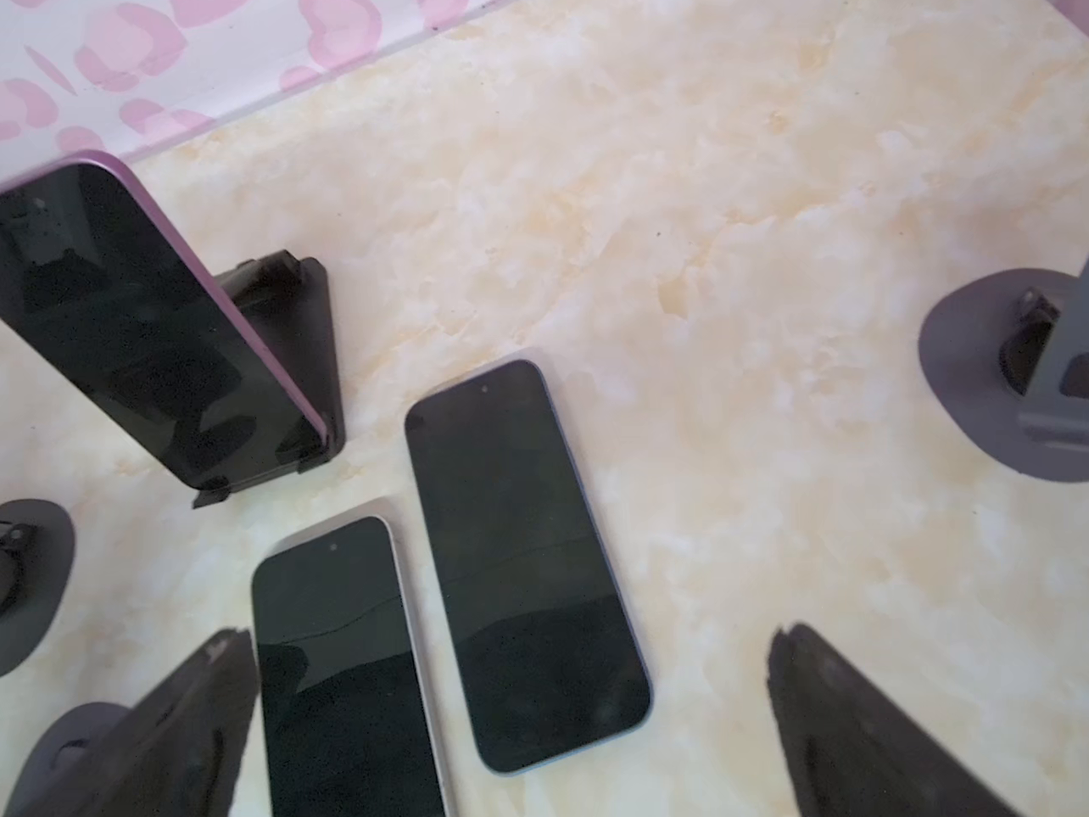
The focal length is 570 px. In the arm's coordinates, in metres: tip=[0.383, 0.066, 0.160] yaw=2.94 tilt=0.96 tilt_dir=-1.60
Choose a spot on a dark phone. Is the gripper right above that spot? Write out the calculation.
Dark phone: pixel (554, 678)
Spot straight below the gripper: (593, 653)
Offset right in the picture ≈ -0.016 m
Offset up in the picture ≈ -0.008 m
Picture right, in the arm's axes = (cos(yaw), sin(yaw)) = (cos(2.94), sin(2.94)) = (-0.980, 0.200)
Picture up, in the arm's axes = (-sin(yaw), cos(yaw)) = (-0.200, -0.980)
Move = offset right * picture right + offset up * picture up = -0.016 * (-0.980, 0.200) + (-0.008) * (-0.200, -0.980) = (0.017, 0.005) m
Target = tip + move = (0.383, 0.066) + (0.017, 0.005) = (0.400, 0.071) m
Distance to move = sqrt(0.017^2 + 0.005^2) = 0.018 m
Lined up (within 0.02 m)? 0.018 < 0.02, so yes
